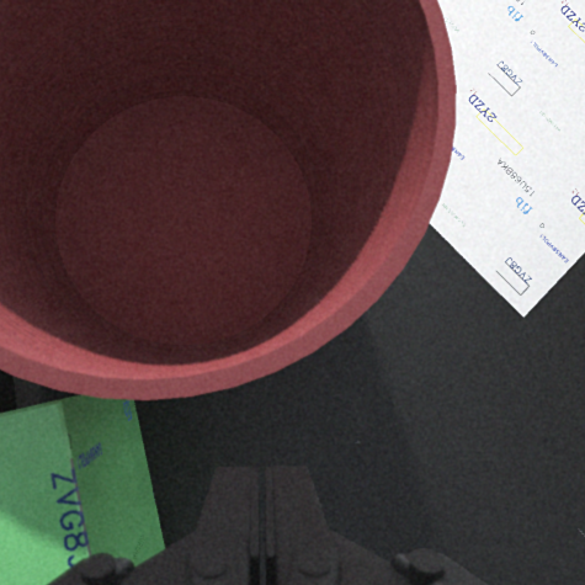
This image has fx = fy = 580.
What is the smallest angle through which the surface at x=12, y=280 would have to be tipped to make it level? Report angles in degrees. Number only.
84

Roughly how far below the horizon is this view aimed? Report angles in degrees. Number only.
80

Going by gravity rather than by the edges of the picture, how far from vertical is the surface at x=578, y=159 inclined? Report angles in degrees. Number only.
90

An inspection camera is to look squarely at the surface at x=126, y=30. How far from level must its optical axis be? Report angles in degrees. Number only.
7

